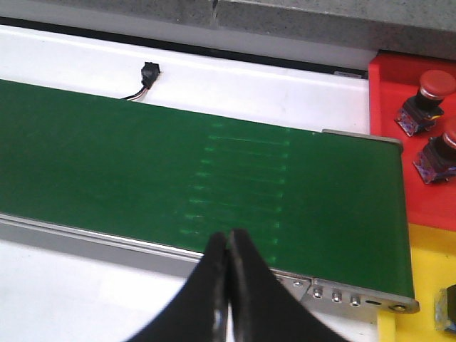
Question: Does the left half of the photo contain more or less of the red tray at pixel 388,93 than the right half? Answer in JSON.
Answer: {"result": "less"}

Question: As the wrist camera sees it, which direction, right or left, brings the gripper toward contact with the green belt at pixel 179,172? Answer in JSON.
Answer: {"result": "left"}

Question: Of the two sideways gaps around the red tray at pixel 388,93, is the gap to the left border the larger one? Answer in JSON.
Answer: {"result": "yes"}

Question: If I tell the robot to shift its gripper rightward in the camera frame, will that help it reach the green belt at pixel 179,172? Answer in JSON.
Answer: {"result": "no"}

